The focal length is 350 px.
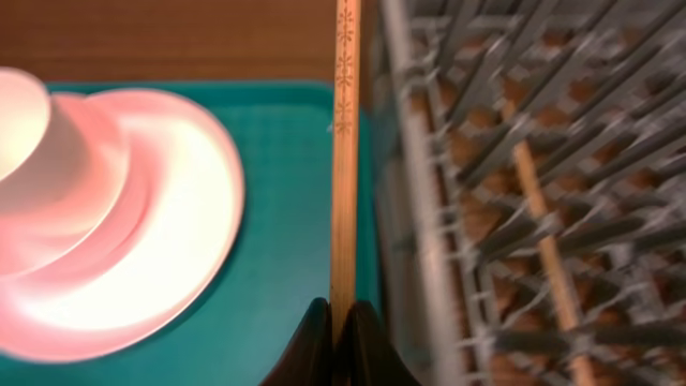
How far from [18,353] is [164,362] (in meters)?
0.079

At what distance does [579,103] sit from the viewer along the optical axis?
0.268m

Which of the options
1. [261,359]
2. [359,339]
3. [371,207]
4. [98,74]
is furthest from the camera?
[98,74]

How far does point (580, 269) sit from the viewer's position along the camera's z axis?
0.224 meters

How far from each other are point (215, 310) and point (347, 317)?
166 mm

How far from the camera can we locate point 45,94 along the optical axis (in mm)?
166

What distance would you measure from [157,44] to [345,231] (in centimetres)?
30.7

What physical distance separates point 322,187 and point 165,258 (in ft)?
0.371

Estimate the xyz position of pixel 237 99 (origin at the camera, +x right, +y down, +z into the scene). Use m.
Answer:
(-0.081, -0.073, 0.274)

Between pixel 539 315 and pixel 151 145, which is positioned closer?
pixel 539 315

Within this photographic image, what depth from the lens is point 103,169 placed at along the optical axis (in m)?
0.199

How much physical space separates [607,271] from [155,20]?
40.6 centimetres

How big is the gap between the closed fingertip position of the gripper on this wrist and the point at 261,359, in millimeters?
141

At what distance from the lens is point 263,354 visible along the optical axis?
8.27 inches

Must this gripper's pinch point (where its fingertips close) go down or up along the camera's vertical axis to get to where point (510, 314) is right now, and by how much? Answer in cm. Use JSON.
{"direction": "down", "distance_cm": 4.2}

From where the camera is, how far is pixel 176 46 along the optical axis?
0.300 m

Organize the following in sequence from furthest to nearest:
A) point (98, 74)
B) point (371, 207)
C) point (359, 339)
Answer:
point (98, 74) → point (371, 207) → point (359, 339)

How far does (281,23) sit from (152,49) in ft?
0.373

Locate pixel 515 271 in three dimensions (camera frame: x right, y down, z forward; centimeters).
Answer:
(11.3, 5.2, 22.3)

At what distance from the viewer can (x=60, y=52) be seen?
301 mm

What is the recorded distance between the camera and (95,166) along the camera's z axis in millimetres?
194

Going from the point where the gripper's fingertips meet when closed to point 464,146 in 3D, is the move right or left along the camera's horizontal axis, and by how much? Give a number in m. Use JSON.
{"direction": "right", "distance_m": 0.093}

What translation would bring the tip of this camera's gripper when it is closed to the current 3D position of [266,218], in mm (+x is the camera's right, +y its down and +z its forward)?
(-51, -16, 145)

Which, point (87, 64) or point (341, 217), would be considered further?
point (87, 64)

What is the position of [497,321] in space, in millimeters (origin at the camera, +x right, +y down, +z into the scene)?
(98, 80, 214)

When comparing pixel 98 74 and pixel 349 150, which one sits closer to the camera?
pixel 349 150

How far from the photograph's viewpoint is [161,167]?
24.6 centimetres
